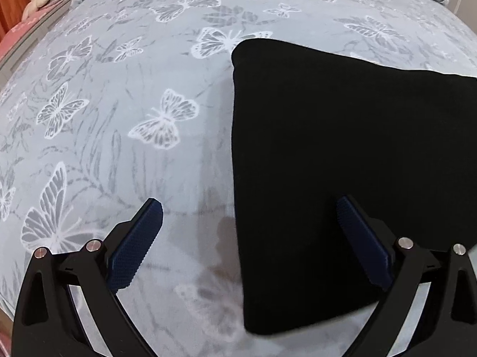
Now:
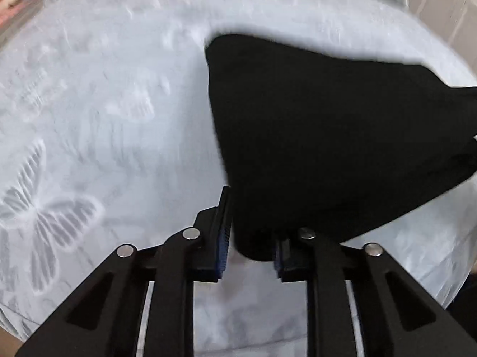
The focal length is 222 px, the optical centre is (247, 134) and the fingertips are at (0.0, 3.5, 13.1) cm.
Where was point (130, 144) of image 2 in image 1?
[152, 176]
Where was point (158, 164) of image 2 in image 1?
[182, 203]
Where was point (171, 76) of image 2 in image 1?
[199, 93]
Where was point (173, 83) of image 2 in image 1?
[200, 102]
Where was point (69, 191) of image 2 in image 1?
[90, 224]
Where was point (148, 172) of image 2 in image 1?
[171, 212]
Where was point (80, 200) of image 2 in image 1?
[100, 235]
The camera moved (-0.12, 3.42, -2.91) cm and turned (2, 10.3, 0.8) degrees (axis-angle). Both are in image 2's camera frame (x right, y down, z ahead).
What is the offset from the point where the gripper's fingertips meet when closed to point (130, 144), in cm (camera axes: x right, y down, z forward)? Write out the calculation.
In image 1: (152, 176)
Lens distortion: large, but it has little effect on this depth
With the camera's turn undone = (152, 176) rotated by (-2, -10.3, -0.8) degrees = (100, 191)
Disparity in y = 191 − 144 = 47 px
Pixels from centre = 191 − 134 = 57 px
Depth = (focal length × move down − pixels from centre × move ahead) / disparity = (222 × 3.42 − 57 × (-2.91)) / 47 = (759.24 − (-165.87)) / 47 = 925.11 / 47 = 19.7 cm
Right of the camera ≈ -11.7 cm
Down from the camera ≈ 1.0 cm
Offset = (right, down, depth) − fingertips = (-11.7, 1.0, 19.7) − (0.0, 3.5, 13.1) = (-11.7, -2.5, 6.6) cm
Would the fingertips close on that exact spot? no
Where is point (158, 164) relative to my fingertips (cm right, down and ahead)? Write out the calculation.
In image 1: (182, 203)
Lens distortion: small
With the camera's turn undone = (182, 203) rotated by (-2, -10.3, -0.8) degrees = (136, 218)
Disparity in y = 218 − 164 = 54 px
Pixels from centre = 218 − 134 = 84 px
Depth = (focal length × move down − pixels from centre × move ahead) / disparity = (222 × 3.42 − 84 × (-2.91)) / 54 = (759.24 − (-244.44)) / 54 = 1003.68 / 54 = 18.6 cm
Right of the camera ≈ -7.9 cm
Down from the camera ≈ 2.7 cm
Offset = (right, down, depth) − fingertips = (-7.9, 2.7, 18.6) − (0.0, 3.5, 13.1) = (-7.9, -0.8, 5.5) cm
Would the fingertips close on that exact spot? no
